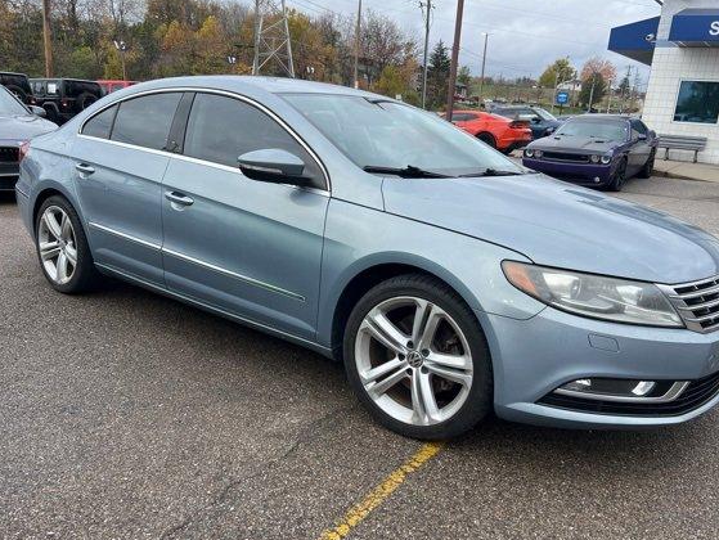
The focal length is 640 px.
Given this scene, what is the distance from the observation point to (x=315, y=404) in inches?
125

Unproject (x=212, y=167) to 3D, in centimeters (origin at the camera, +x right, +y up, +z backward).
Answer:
(-79, 55, -347)

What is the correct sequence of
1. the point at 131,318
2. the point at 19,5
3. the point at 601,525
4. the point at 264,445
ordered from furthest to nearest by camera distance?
1. the point at 19,5
2. the point at 131,318
3. the point at 264,445
4. the point at 601,525

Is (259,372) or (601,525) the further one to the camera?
(259,372)

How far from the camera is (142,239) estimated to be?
381 cm

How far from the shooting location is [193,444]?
2.78 meters

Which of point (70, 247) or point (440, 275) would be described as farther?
point (70, 247)

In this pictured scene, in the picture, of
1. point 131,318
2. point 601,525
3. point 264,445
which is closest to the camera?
point 601,525

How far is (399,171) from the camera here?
316 cm

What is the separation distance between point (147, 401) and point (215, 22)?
255ft

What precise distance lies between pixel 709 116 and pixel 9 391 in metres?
20.4

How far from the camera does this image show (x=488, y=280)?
2.48 metres

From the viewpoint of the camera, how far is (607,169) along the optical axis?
1185cm

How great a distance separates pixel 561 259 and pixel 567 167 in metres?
10.4

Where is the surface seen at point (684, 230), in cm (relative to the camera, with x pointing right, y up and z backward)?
(156, 19, -306)

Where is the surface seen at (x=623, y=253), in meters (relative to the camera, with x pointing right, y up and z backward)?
(1.04, 0.06, -2.52)

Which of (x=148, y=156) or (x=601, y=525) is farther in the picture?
(x=148, y=156)

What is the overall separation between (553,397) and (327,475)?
95 centimetres

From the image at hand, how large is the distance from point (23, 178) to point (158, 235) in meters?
1.86

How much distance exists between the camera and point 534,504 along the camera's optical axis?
2.44m

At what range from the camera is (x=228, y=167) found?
134 inches

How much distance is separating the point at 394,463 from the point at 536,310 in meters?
0.89

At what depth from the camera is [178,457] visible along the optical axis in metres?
2.68
